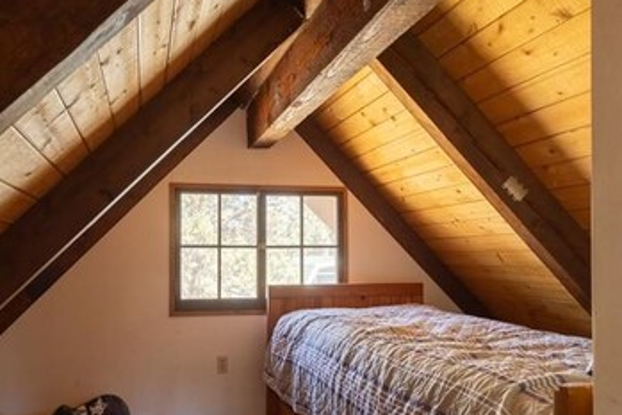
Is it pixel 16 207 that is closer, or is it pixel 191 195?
pixel 16 207

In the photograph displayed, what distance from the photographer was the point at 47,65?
2.09ft

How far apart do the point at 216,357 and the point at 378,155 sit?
173cm

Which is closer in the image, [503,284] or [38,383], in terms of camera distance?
[38,383]

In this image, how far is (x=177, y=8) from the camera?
1213mm

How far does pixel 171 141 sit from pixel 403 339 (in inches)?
50.3

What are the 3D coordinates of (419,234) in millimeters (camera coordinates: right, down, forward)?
(759, 218, 3675)

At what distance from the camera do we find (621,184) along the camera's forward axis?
788 millimetres

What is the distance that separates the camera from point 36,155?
3.96 feet

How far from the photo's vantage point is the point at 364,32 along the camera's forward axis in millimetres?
1549

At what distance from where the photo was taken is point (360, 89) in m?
2.86

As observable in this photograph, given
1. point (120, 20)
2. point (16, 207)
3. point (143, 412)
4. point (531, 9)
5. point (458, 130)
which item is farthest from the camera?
point (143, 412)

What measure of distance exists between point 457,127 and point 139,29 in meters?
1.66

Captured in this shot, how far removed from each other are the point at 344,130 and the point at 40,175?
88.4 inches

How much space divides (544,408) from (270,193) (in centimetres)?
248

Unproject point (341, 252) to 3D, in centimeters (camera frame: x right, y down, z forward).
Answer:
(20, 34, 358)

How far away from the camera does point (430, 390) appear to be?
1.52m

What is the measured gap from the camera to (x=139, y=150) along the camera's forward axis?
1660 mm

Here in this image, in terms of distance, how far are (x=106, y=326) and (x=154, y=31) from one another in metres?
2.31

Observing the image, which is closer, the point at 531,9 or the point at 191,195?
the point at 531,9

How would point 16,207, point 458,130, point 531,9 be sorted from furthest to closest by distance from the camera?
1. point 458,130
2. point 531,9
3. point 16,207

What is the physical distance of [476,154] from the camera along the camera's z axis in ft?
8.02

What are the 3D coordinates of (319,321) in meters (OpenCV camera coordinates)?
(0.04, 0.65, 2.69)
